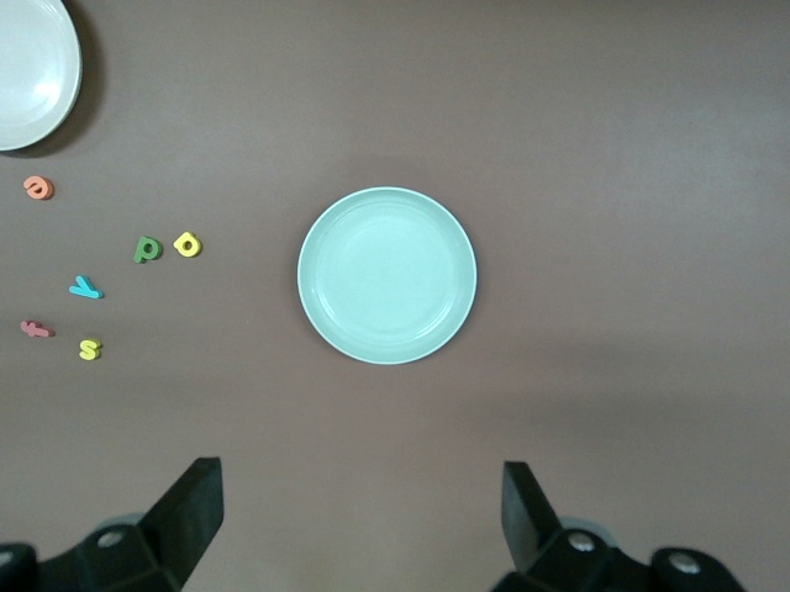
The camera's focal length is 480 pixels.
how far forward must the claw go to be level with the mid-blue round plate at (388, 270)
The mid-blue round plate at (388, 270): 39.5 cm.
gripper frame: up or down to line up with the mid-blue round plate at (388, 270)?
Go up.
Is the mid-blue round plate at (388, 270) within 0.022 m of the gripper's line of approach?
No
